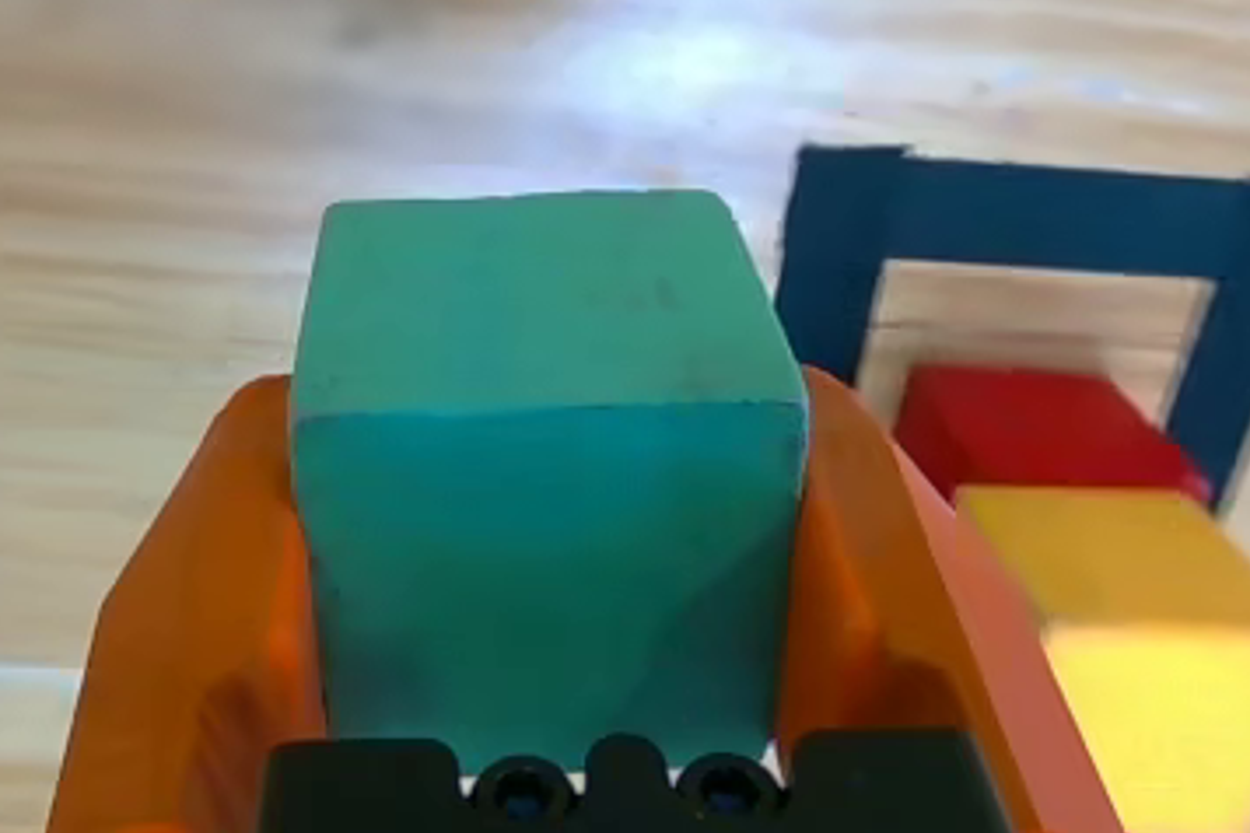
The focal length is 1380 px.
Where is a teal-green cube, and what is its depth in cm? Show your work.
Pixel: (547, 411)
Opposite edges: (296, 488), (804, 471)
Size in the image = √((804 − 296)² + (488 − 471)²) = 508 px
True size ≈ 4.0 cm
Depth = focal length × true size / size in the image = 1380 × 4.0 / 508 = 10.9 cm
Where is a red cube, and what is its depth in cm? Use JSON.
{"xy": [1048, 428], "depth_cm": 24.5}
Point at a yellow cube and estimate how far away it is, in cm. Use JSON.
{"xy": [1178, 649], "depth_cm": 19.7}
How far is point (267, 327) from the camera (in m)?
0.263
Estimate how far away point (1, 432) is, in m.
0.273
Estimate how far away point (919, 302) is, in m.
0.260
